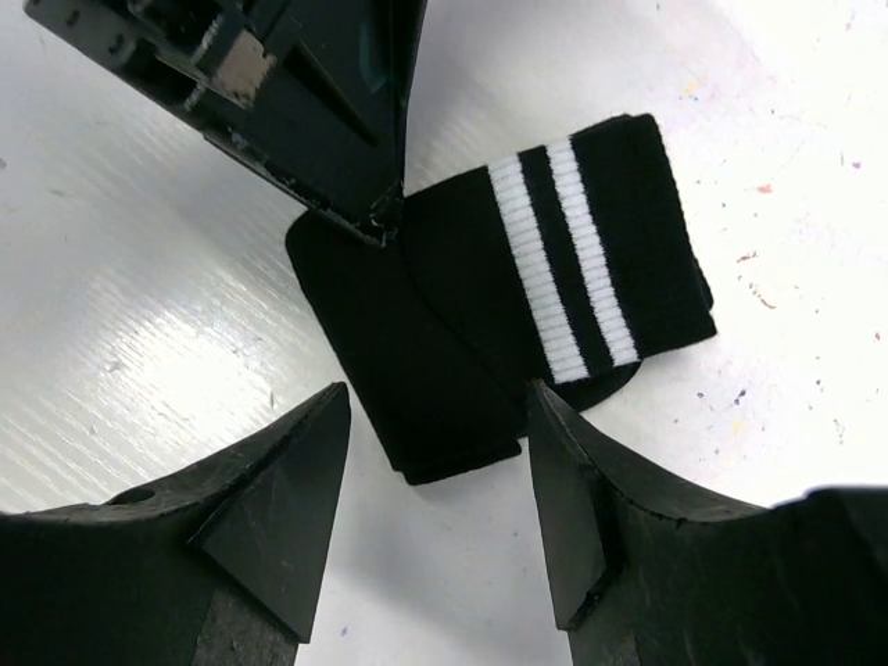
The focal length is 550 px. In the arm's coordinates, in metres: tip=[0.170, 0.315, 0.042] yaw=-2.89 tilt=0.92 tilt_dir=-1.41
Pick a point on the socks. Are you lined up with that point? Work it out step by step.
Socks: pixel (527, 278)
Spot straight below the gripper: (430, 391)
Error right in the image ≈ 0.030 m
Error up in the image ≈ 0.036 m
Image right, in the arm's axes = (cos(yaw), sin(yaw)) = (cos(-2.89), sin(-2.89)) = (-0.969, -0.249)
Image up, in the arm's axes = (-sin(yaw), cos(yaw)) = (0.249, -0.969)
Move = error right × image right + error up × image up = 0.030 × (-0.969, -0.249) + 0.036 × (0.249, -0.969) = (-0.020, -0.042) m
Goal = tip + move = (0.170, 0.315) + (-0.020, -0.042) = (0.150, 0.273) m
Length of the move = √((-0.020)² + (-0.042)²) = 0.047 m
Lined up (within 0.02 m)? 0.047 ≥ 0.02, so no
